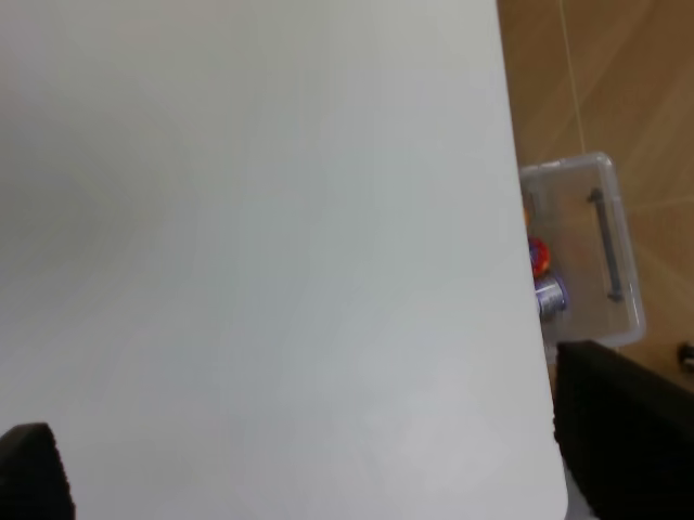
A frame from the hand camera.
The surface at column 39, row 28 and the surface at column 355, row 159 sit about 18.2 centimeters from each other.
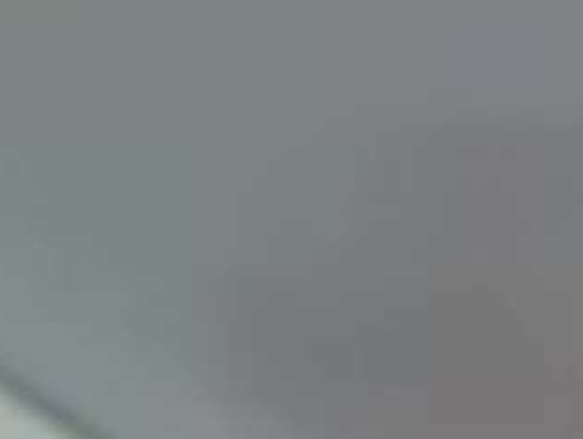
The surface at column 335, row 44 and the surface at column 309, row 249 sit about 7.7 centimeters from each other.
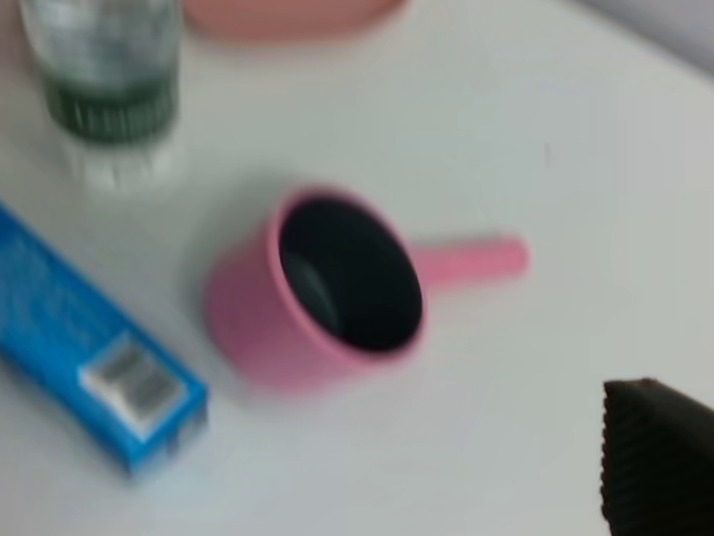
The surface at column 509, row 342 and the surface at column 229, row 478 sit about 13.5 centimeters from each other.
